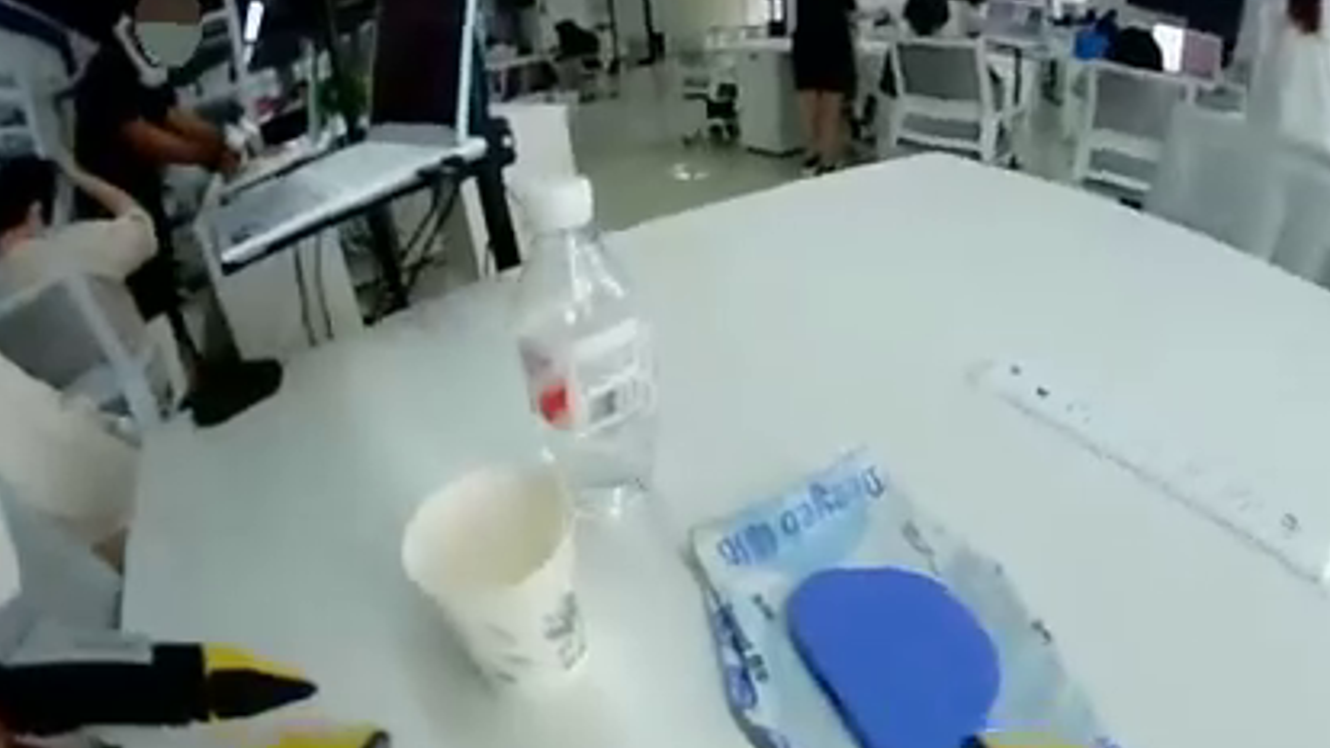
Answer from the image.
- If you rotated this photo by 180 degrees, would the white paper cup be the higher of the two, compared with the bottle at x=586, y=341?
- Yes
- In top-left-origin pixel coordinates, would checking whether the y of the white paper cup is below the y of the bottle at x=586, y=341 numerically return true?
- No
